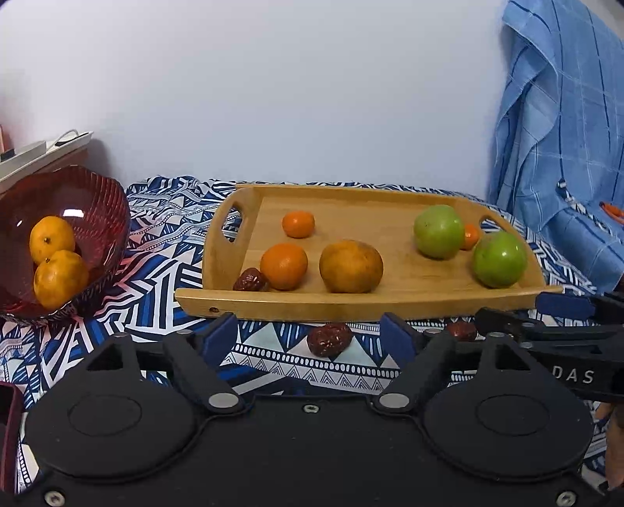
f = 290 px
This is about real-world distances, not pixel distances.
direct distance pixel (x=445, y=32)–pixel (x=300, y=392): 69.0 centimeters.
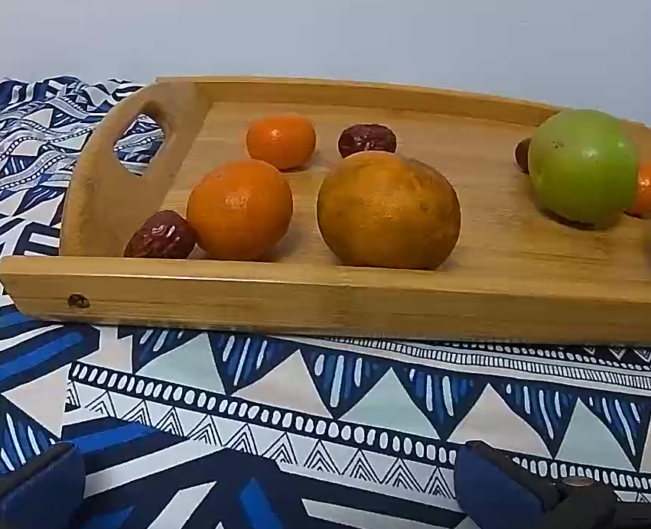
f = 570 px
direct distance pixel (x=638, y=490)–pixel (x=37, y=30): 60.7 centimeters.
